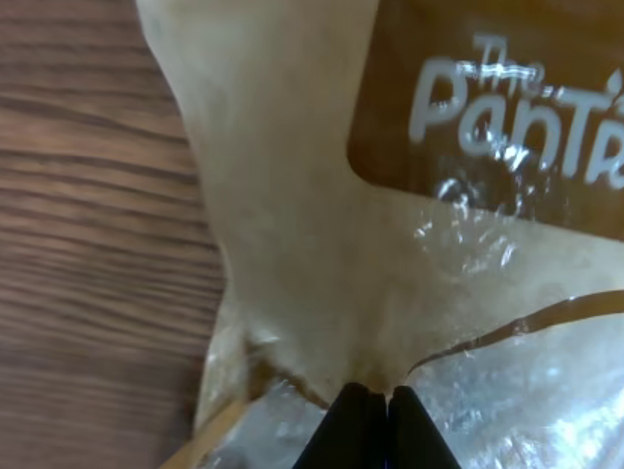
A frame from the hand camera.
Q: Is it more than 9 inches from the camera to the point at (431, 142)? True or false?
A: False.
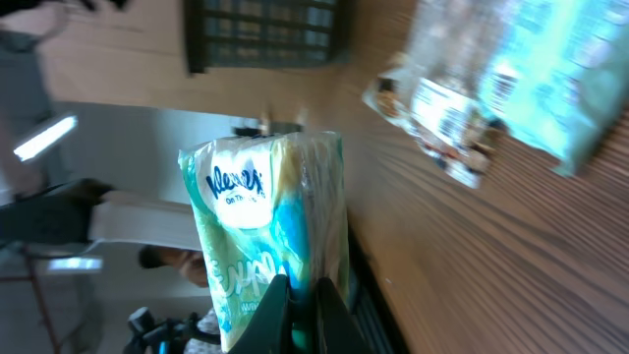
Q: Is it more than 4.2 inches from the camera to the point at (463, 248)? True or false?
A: True.
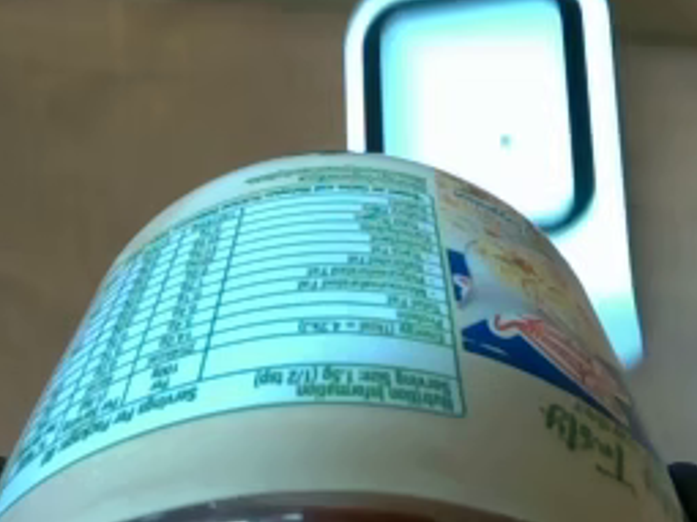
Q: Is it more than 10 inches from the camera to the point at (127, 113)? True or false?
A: True.
